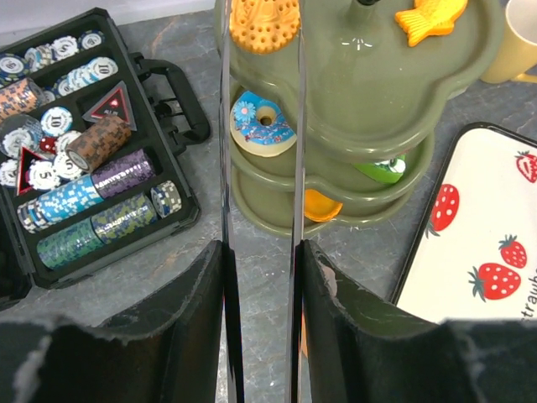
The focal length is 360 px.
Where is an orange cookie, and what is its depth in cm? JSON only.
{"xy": [263, 18], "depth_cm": 21.4}
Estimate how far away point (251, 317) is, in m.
0.455
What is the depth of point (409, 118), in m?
0.245
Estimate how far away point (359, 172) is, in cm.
35.9
